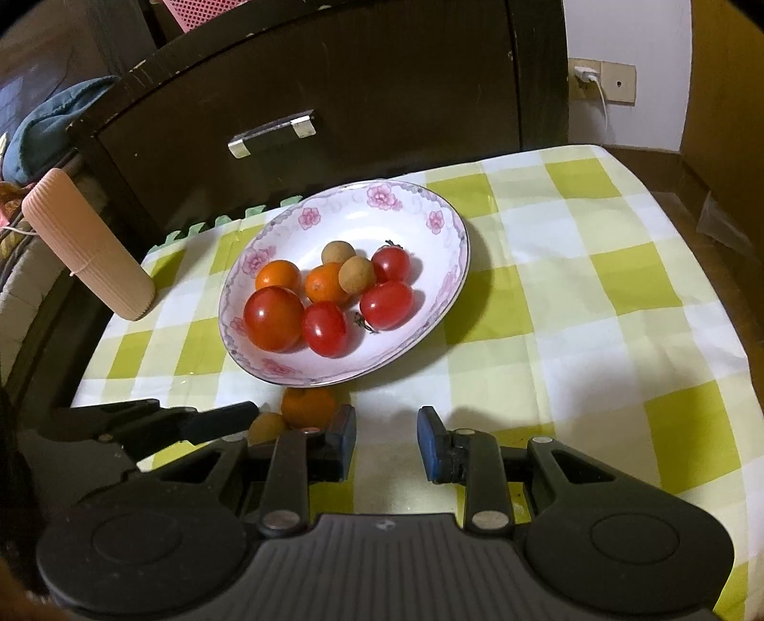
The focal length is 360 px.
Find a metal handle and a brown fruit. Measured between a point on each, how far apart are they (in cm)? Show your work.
Metal handle: at (285, 130), depth ≈ 26.8 cm
Brown fruit: at (356, 273), depth ≈ 20.8 cm
Gap in the image plane ≈ 15.9 cm
Depth gap = 26.8 - 20.8 = 6.0 cm
Distance = √(gap in the image plane² + depth gap²) = √(15.9² + 6.0²) = 17.0 cm
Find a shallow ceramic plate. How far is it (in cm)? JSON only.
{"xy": [364, 214], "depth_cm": 27.7}
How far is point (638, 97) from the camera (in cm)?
46.4
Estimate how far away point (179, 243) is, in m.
0.367
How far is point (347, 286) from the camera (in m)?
0.212
